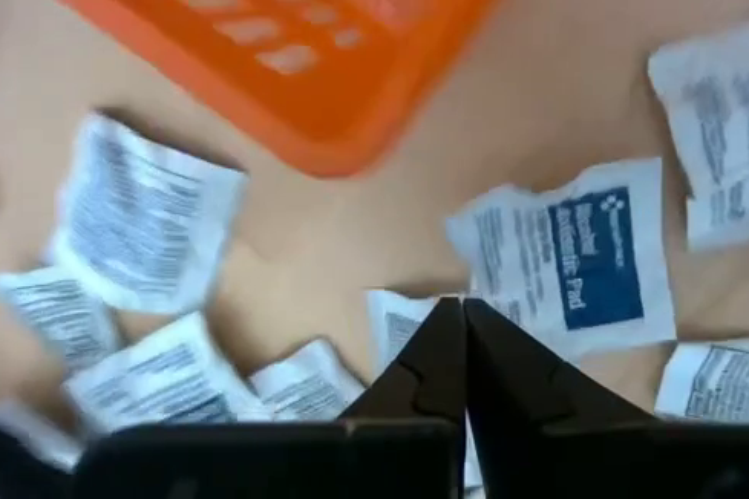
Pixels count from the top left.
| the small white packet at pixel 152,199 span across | 1.8 inches. |
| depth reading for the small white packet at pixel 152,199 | 4.8 inches. |
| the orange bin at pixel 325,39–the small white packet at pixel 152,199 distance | 2.7 inches. |
